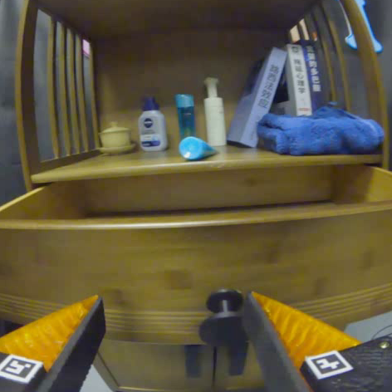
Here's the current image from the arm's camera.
**Need to know the nearer one: the small white bottle at (152, 127) or the countertop at (171, 164). Answer in JSON.**
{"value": "countertop"}

**Check whether the distance from the camera to the blue upright tube at (184, 116) is below 50 centimeters. Answer in JSON.**
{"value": false}

**Looking at this photo, what's the depth of pixel (254, 164)? Answer in cm. Answer in JSON.**
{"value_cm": 34.9}

